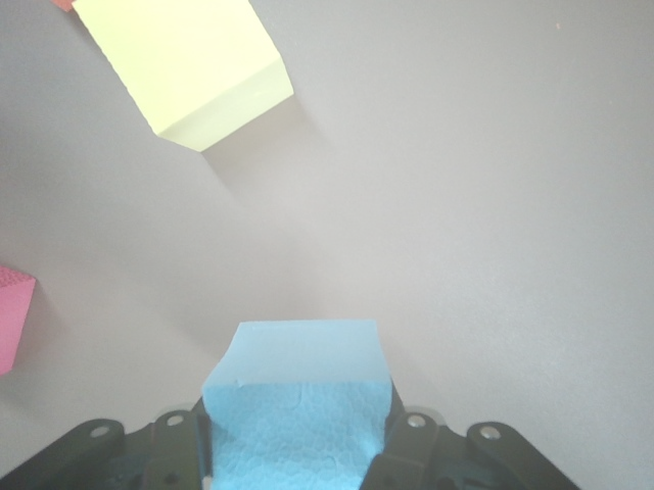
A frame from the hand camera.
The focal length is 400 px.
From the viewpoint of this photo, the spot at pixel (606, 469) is 24.4 cm away.
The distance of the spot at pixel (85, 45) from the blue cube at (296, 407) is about 22.4 cm.
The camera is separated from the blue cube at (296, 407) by 11.9 cm.
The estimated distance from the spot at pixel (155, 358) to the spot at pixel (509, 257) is 21.7 cm.
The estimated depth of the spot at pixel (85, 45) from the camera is 21.5 cm.
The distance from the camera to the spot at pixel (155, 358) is 23.7 cm.
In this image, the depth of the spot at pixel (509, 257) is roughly 22.8 cm.
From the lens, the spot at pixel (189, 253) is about 22.9 cm away.
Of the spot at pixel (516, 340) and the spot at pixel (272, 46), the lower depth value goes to the spot at pixel (272, 46).
